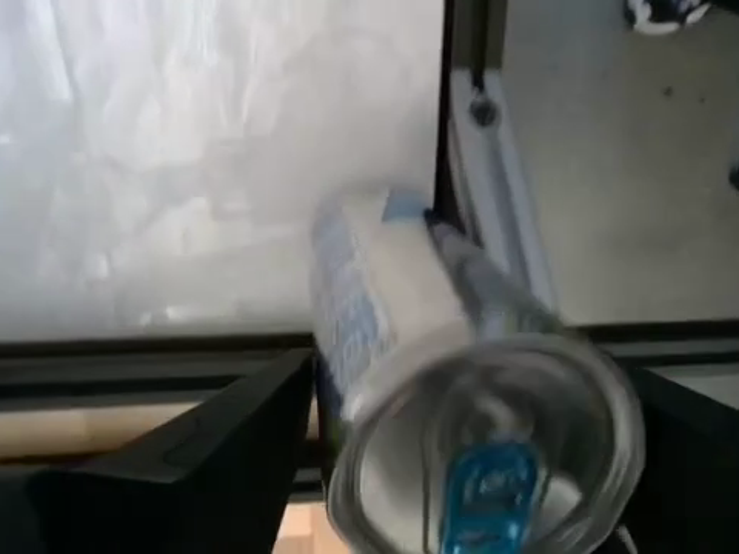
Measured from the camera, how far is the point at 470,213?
0.535 ft

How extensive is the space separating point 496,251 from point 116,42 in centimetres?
14.5

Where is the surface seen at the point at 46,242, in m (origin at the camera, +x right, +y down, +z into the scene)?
(-0.121, -0.013, 0.193)

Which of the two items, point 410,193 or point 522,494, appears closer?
point 522,494

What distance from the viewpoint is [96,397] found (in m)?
0.19

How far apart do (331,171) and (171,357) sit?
3.80 inches

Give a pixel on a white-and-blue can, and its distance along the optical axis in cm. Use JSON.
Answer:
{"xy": [391, 322], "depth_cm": 8.6}

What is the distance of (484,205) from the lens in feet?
0.51

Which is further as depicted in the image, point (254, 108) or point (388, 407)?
point (254, 108)

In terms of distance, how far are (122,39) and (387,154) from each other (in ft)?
0.32

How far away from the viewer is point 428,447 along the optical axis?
79 millimetres

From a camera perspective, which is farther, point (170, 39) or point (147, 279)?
point (147, 279)

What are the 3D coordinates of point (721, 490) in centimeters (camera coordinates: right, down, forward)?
(4.5, 2.7, 6.0)

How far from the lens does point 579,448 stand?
0.08 m

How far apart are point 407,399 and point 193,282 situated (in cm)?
15.0

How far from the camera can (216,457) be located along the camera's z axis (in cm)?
6.6

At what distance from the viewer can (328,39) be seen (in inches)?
7.01

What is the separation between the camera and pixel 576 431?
0.08 meters
